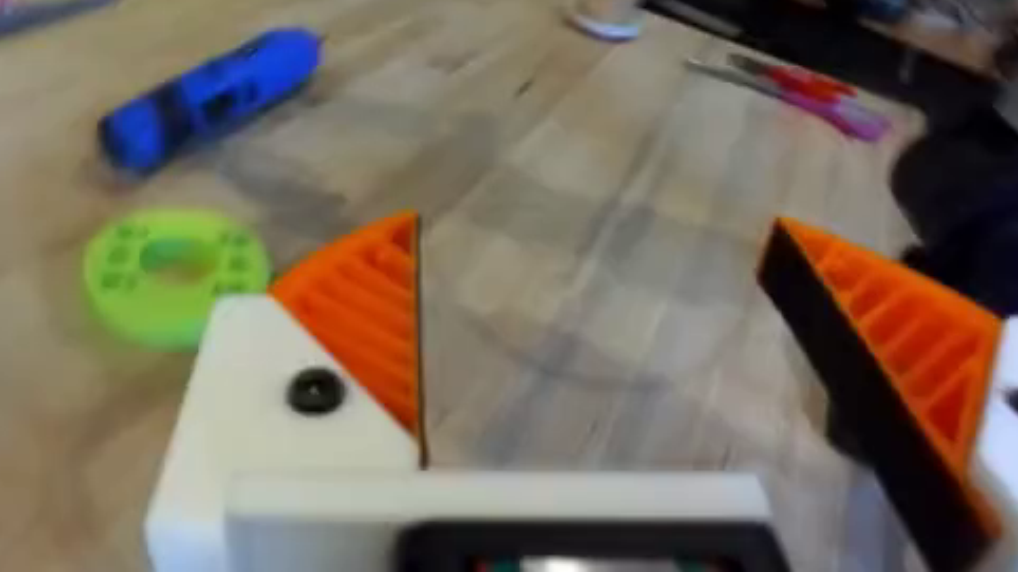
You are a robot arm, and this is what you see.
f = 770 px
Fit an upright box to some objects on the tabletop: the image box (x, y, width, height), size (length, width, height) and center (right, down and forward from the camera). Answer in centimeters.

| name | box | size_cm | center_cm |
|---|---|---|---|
| green plastic disc | [84, 209, 186, 139] | [8.4, 7.9, 2.0] | [-16.7, -0.2, 36.4] |

